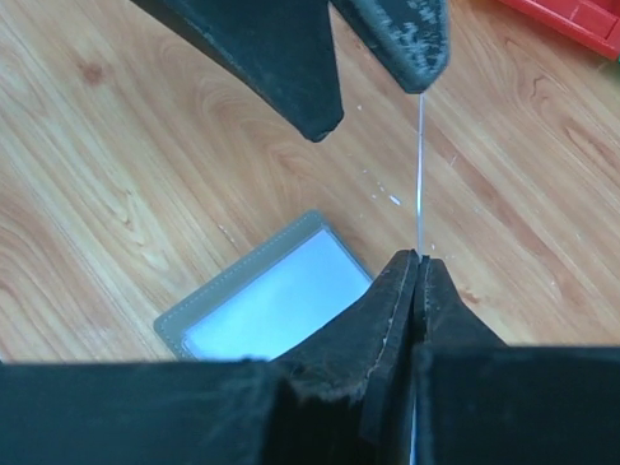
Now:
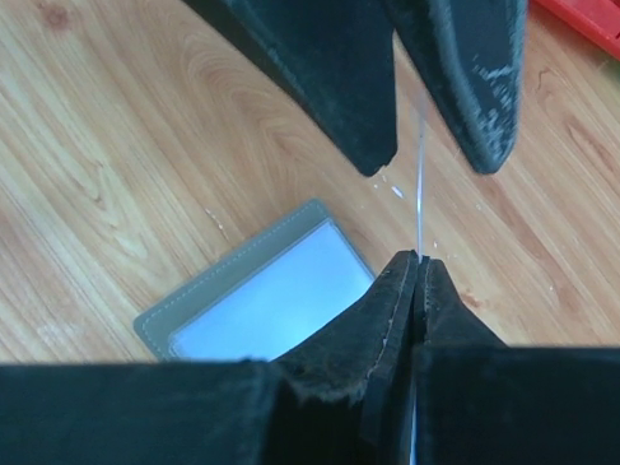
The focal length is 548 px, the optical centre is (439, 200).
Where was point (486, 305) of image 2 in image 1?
[486, 301]
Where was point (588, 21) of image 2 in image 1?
[575, 25]
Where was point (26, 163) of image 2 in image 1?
[69, 195]
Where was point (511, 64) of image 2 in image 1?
moved
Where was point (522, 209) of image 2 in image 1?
[520, 209]
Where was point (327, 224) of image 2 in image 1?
[324, 231]
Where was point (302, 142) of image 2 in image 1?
[304, 161]
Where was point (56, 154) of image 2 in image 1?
[93, 186]
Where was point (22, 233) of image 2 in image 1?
[66, 254]
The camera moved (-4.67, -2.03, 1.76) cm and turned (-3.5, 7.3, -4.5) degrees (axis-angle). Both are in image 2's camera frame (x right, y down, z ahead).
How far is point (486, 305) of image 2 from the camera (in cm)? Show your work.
In image 1: (486, 301)
Lens distortion: small
Without the rotation = (486, 301) rotated by (3.5, -7.3, 4.5) degrees = (409, 267)
Parallax in x = 409 - 486 = -77 px
Pixels from centre = 409 - 439 = -30 px
Depth = (focal length × move right - pixels from centre × move ahead) / parallax = (548 × (-4.67) - (-30) × 1.76) / (-77) = (-2559.16 - (-52.8)) / (-77) = -2506.36 / (-77) = 32.6 cm
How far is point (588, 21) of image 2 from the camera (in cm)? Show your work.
In image 1: (575, 25)
Lens distortion: small
Without the rotation = (575, 25) rotated by (3.5, -7.3, 4.5) degrees = (519, 1)
Parallax in x = 519 - 588 = -69 px
Pixels from centre = 519 - 439 = 80 px
Depth = (focal length × move right - pixels from centre × move ahead) / parallax = (548 × (-4.67) - 80 × 1.76) / (-69) = (-2559.16 - 140.8) / (-69) = -2699.96 / (-69) = 39.1 cm
